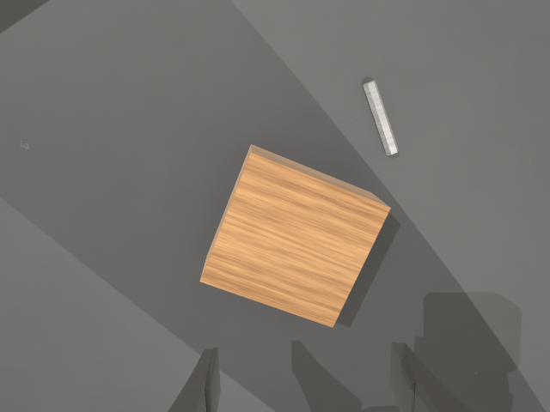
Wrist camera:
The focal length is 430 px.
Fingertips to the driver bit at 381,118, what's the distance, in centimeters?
The driver bit at 381,118 is located 11.9 centimetres from the end effector's fingertips.

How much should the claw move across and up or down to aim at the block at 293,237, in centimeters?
For the TCP to aim directly at the block at 293,237, the required in-plane correction is 0.2 centimetres to the left and 3.2 centimetres up.

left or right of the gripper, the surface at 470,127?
Aligning the TCP with the surface at 470,127 requires a shift to the right.

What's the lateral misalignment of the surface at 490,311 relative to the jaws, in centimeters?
I need to move sideways to line up with the surface at 490,311, and the move is 11.2 centimetres to the right.

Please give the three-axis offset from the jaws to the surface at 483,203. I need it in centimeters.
Your fingertips get to the surface at 483,203 if you move the hand 10.0 centimetres to the right, 3.8 centimetres up and 8.3 centimetres forward.

